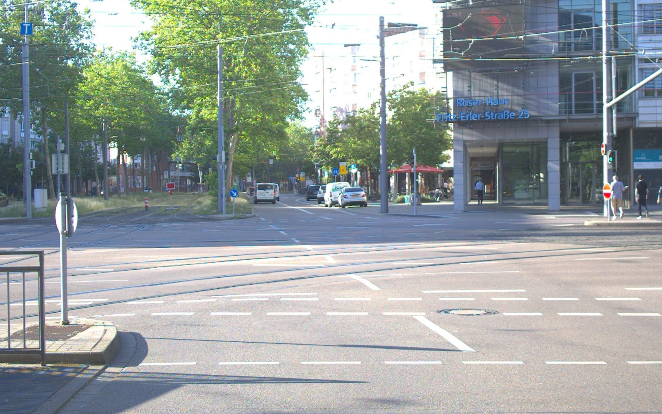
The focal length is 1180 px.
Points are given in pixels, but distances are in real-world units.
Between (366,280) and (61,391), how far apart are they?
424 inches

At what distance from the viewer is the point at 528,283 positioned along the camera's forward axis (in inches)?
727

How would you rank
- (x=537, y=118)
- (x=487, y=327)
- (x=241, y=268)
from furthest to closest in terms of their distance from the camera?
(x=537, y=118)
(x=241, y=268)
(x=487, y=327)

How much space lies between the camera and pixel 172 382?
941 cm

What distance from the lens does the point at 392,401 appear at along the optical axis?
8488 millimetres

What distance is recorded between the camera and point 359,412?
8125 millimetres

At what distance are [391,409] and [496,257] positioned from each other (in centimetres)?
1716

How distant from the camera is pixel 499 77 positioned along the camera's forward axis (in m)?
64.0

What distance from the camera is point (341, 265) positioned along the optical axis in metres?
23.2

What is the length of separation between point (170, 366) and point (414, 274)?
10.5m

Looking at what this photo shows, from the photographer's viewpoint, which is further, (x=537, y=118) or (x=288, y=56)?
(x=288, y=56)

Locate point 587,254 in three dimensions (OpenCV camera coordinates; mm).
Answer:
(5655, 1115, 25797)

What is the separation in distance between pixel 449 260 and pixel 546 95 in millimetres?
40363

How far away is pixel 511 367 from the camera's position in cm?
1014

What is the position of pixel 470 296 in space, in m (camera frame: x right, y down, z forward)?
(1.98, 1.30, 16.47)

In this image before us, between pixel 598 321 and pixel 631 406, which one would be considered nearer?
pixel 631 406

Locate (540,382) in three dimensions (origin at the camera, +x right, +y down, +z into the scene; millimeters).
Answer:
(1685, 1419, 9381)

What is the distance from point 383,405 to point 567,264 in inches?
564

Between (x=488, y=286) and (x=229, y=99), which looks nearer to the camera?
(x=488, y=286)

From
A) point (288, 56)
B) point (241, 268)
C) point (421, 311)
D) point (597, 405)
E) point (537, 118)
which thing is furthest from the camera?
point (288, 56)

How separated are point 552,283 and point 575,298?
6.72ft

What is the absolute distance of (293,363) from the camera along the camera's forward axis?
1035 cm

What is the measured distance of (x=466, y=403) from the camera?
8.37 metres
